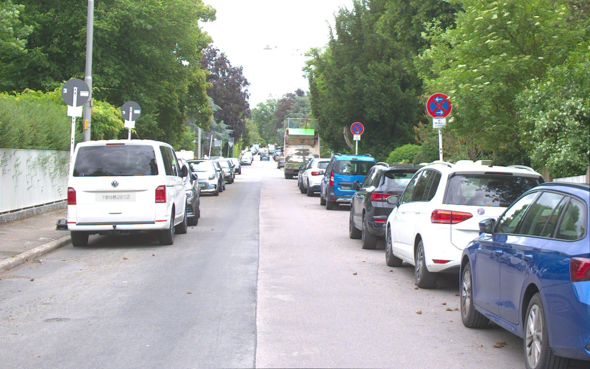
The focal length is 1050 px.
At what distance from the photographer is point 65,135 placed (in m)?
29.0

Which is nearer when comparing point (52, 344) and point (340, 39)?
point (52, 344)

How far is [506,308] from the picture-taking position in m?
8.87

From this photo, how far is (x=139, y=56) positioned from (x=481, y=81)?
20.6m

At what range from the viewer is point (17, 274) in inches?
584

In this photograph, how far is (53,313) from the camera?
35.7 ft

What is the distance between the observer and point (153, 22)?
36.4 meters

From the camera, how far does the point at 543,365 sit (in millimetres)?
7649

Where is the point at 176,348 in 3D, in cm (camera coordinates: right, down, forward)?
(-97, 139, 879)

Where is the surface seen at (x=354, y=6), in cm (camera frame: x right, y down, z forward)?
(358, -1002, 6092)

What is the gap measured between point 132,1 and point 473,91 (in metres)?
18.3

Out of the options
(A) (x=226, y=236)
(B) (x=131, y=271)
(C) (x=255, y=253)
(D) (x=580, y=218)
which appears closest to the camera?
(D) (x=580, y=218)

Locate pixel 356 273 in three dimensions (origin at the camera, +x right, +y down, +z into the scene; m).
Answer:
(0.92, 1.34, 15.27)

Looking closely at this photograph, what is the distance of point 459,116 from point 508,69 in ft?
5.08

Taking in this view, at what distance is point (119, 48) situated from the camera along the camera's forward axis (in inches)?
1493

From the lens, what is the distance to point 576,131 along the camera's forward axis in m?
21.0

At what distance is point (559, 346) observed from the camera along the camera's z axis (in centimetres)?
728

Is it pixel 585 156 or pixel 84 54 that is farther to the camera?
pixel 84 54

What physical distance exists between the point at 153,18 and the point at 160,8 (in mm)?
655

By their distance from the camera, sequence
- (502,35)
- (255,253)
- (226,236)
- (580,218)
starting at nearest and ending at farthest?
(580,218)
(255,253)
(226,236)
(502,35)

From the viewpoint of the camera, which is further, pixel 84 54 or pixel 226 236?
pixel 84 54

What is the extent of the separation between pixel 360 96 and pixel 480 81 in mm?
34272

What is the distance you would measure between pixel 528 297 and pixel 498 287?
1.10m
